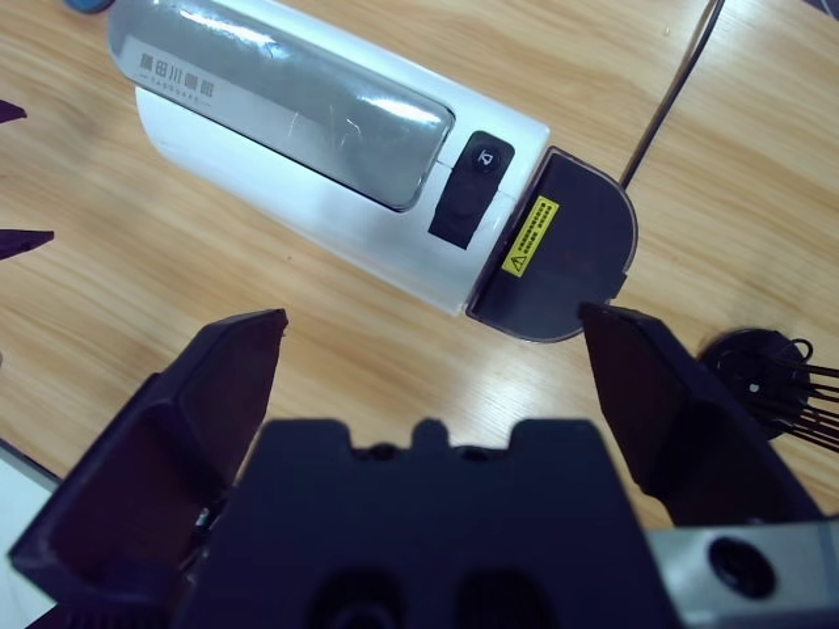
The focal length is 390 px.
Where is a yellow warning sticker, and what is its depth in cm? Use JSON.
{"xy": [546, 209], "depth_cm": 21.7}
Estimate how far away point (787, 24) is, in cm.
34.9
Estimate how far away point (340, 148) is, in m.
0.173
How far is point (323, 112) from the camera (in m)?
0.172
